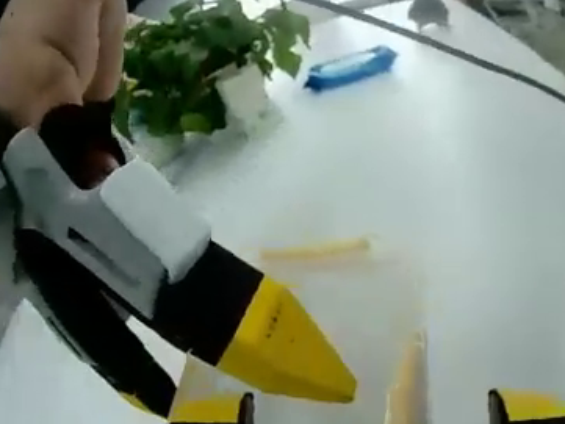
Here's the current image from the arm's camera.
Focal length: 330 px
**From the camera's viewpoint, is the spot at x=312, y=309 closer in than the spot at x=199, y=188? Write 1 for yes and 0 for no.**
1

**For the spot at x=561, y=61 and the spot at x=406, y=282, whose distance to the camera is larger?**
The spot at x=561, y=61.

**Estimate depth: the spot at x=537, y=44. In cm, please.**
201 cm.

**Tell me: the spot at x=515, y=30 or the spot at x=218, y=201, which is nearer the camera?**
The spot at x=218, y=201.

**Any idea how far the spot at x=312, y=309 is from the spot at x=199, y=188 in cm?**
32 cm.

